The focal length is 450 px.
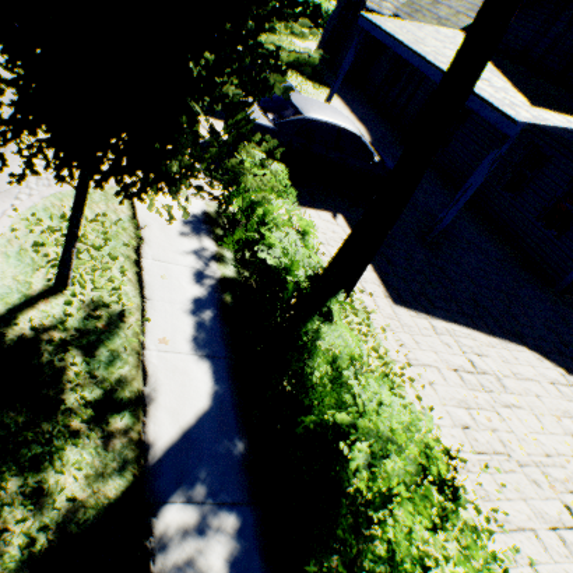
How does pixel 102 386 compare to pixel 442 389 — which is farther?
pixel 442 389

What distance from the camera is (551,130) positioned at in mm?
10035

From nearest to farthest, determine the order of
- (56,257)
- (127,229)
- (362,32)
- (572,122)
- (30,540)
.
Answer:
(30,540) < (56,257) < (127,229) < (572,122) < (362,32)

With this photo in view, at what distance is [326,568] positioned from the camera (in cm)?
369

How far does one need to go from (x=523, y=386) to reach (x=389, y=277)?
9.98ft

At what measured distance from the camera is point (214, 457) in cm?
456

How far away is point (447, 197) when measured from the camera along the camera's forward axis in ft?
50.9

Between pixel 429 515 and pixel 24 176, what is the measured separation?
171 inches

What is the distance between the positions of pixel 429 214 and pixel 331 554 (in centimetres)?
1125

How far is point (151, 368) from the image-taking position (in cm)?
498

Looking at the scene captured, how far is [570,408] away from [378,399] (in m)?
6.30

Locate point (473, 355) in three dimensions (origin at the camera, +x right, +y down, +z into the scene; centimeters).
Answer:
(334, 126, 860)

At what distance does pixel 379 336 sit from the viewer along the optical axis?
7.71m

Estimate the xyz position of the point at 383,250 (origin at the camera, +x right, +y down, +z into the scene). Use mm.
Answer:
(2098, -798, 10263)

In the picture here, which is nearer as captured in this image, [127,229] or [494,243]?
[127,229]

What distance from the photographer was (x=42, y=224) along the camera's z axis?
19.1ft

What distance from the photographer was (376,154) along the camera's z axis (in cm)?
1110

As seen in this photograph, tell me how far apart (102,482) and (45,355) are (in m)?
1.49

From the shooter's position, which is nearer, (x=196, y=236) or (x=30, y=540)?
(x=30, y=540)

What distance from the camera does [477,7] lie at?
1966 cm

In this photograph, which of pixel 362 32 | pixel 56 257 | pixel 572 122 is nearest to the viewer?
pixel 56 257

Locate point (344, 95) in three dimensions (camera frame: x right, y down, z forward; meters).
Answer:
(2.53, -8.69, 20.74)

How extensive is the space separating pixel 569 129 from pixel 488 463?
7435 millimetres
